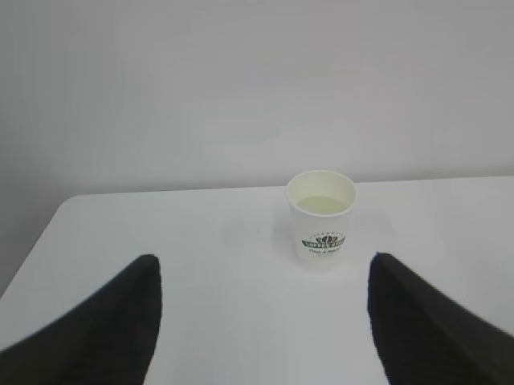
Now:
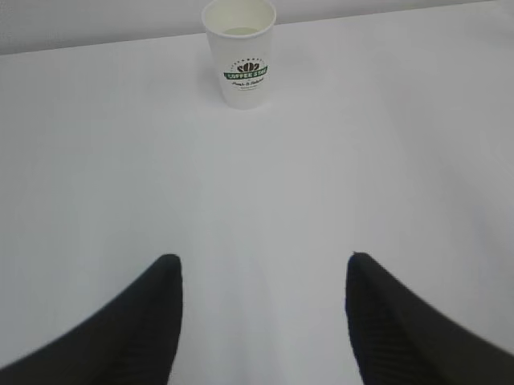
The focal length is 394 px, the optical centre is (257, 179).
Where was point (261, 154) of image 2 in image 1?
[333, 329]
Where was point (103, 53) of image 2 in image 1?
[188, 196]
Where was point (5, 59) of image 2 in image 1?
[103, 195]
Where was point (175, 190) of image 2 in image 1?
[241, 361]
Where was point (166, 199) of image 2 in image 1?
[231, 371]
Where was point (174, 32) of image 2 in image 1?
[255, 181]
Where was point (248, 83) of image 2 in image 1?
[325, 251]
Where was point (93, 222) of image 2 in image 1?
out of view
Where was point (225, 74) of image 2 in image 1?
[303, 241]
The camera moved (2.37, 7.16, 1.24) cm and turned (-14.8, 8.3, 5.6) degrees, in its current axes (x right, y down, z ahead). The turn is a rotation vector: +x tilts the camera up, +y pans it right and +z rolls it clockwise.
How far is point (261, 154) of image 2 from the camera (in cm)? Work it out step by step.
Match in image 1: (333, 329)
Lens distortion: small
Without the rotation = (333, 329) rotated by (14.8, -8.3, -5.6) degrees = (280, 214)
Shift in y = 214 - 154 = 60 px
Pixels from centre = 214 - 179 = 35 px
Depth = (focal length * move down - pixels from centre * move ahead) / shift = (394 * 7.16 - 35 * 1.24) / 60 = (2821.04 - 43.4) / 60 = 2777.64 / 60 = 46.3 cm
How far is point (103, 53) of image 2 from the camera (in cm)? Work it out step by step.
Match in image 1: (188, 196)
Lens distortion: small
Without the rotation = (188, 196) rotated by (14.8, -8.3, -5.6) degrees = (122, 102)
Shift in y = 102 - 53 = 49 px
Pixels from centre = 102 - 179 = -77 px
Depth = (focal length * move down - pixels from centre * move ahead) / shift = (394 * 7.16 - (-77) * 1.24) / 49 = (2821.04 - (-95.48)) / 49 = 2916.52 / 49 = 59.5 cm
